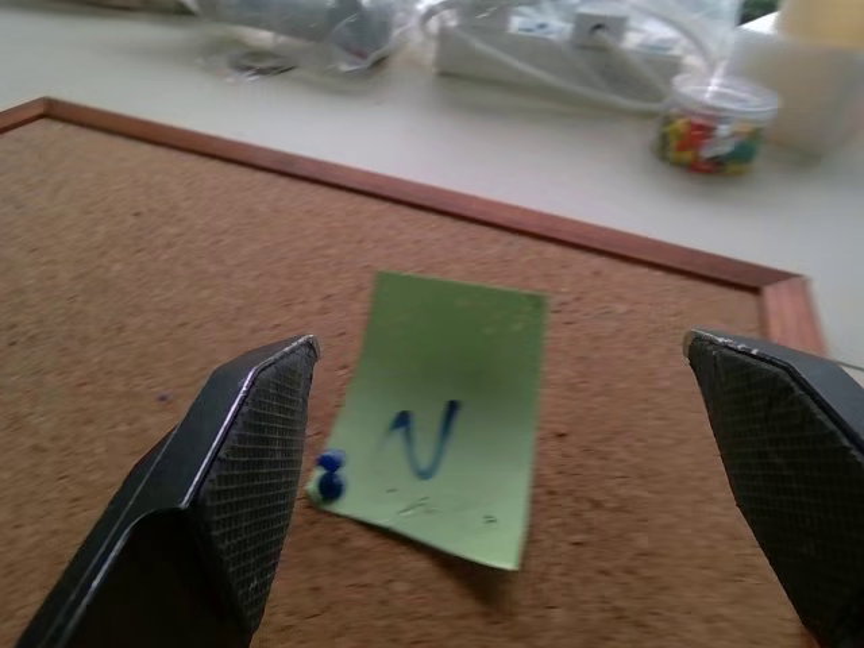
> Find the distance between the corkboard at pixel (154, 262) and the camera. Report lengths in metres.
0.197 metres
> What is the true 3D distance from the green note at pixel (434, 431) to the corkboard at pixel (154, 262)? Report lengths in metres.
0.127 metres
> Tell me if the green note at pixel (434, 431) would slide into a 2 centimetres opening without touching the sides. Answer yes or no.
no
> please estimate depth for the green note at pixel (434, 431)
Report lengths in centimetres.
14.5 centimetres
